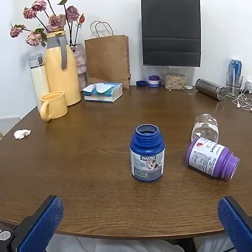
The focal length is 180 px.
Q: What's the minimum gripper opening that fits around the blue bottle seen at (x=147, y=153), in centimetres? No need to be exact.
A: 6cm
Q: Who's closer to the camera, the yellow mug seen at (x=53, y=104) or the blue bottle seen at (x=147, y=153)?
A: the blue bottle
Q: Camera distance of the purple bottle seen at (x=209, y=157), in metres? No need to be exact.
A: 0.32m
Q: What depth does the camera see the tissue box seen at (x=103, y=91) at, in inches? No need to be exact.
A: 26in
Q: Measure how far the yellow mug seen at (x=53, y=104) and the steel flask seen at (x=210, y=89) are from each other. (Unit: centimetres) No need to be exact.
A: 63cm
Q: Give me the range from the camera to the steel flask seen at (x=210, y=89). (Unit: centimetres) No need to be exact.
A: 72cm
